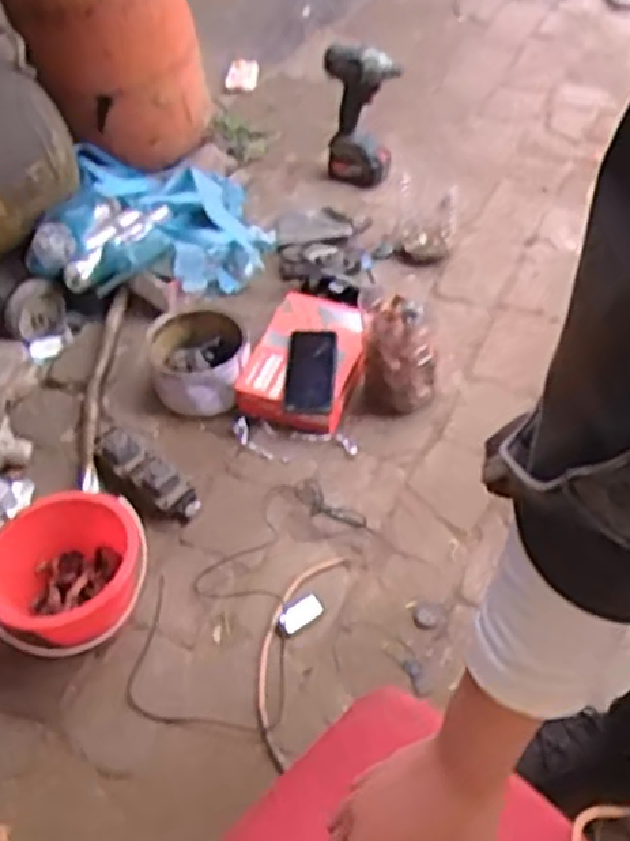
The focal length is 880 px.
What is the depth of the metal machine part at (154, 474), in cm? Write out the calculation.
Opposite edges: (96, 439), (193, 518)
Real size ≈ 16.5 cm
Size in the image = √((193 - 96)² + (518 - 439)²) = 125 px
Depth = focal length × real size / size in the image = 880 × 16.5 / 125 = 116.2 cm
